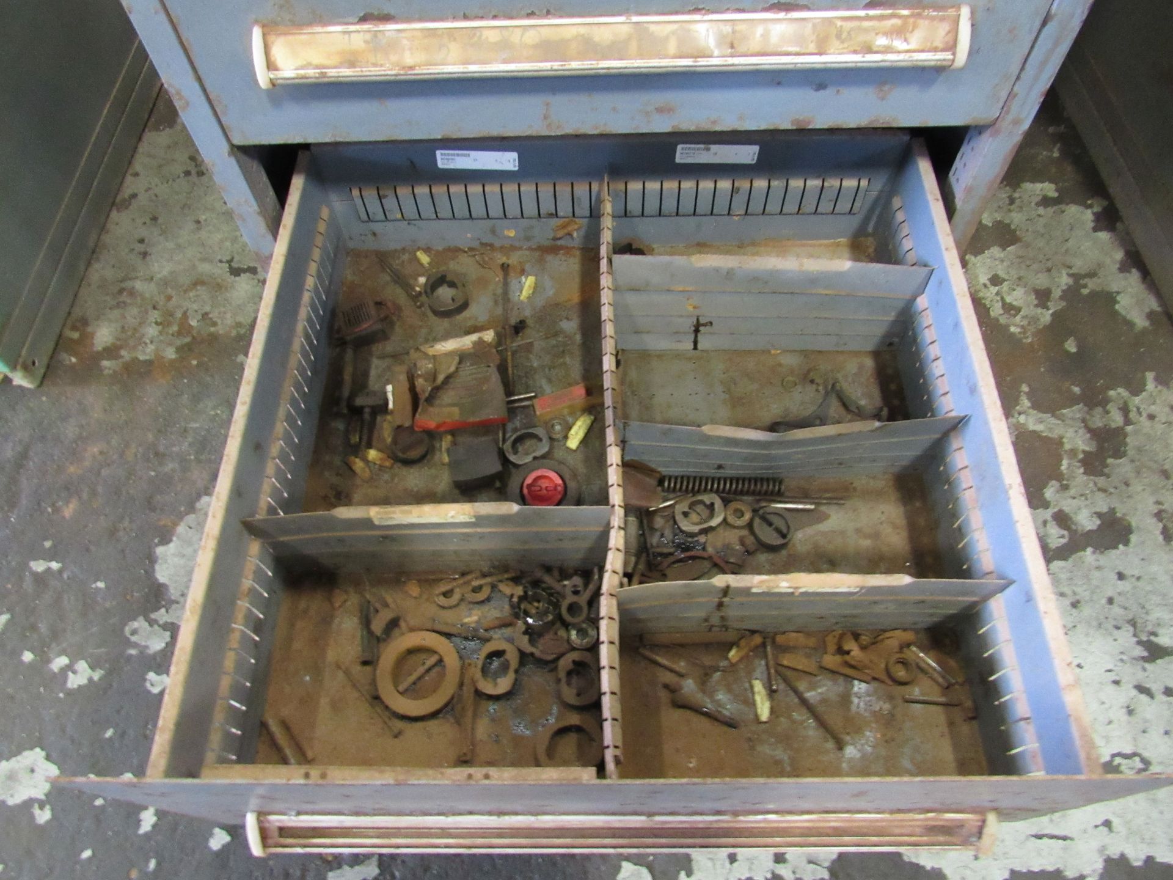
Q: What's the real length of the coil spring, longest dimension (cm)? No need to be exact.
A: about 12 cm
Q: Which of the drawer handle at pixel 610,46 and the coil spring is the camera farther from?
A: the coil spring
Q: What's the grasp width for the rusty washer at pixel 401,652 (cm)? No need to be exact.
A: about 8 cm
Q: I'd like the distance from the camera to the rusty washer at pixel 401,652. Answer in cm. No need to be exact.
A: about 90 cm
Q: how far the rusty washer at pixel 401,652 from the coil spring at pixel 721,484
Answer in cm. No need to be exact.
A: about 33 cm
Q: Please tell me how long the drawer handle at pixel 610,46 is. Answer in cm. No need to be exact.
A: about 57 cm
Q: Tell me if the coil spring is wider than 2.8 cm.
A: no
